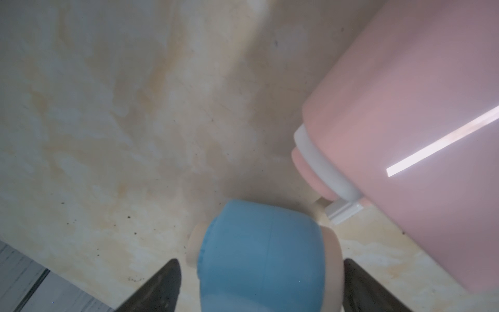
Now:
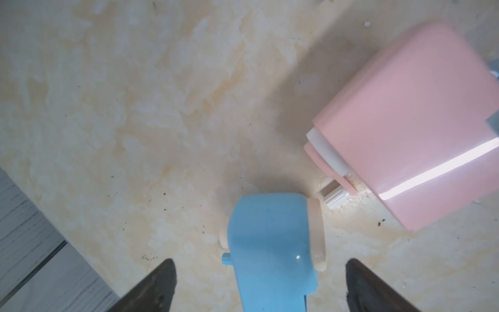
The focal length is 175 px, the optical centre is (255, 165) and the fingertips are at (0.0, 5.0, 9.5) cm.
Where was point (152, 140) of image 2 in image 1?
[91, 156]
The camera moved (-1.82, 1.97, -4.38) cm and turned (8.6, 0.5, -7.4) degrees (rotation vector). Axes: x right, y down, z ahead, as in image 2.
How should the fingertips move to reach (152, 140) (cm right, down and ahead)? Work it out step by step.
Same point in image 1: (91, 156)
Lens distortion: small
Without the rotation = (91, 156) rotated by (-8.6, -0.5, 7.4) degrees = (90, 161)
Parallax in x = 90 - 152 = -62 px
Pixels from centre = 90 - 255 = -165 px
Depth = (focal length * move right - pixels from centre * move ahead) / parallax = (175 * (-1.82) - (-165) * (-4.38)) / (-62) = (-318.5 - 722.7) / (-62) = -1041.2 / (-62) = 16.8 cm
Right of the camera ≈ -9.9 cm
Down from the camera ≈ -2.2 cm
From the fingertips = (right, down, depth) - fingertips = (-9.9, -2.2, 16.8) - (0.0, 5.0, 9.5) = (-9.9, -7.2, 7.3) cm
Would closing now pinch that exact spot? no
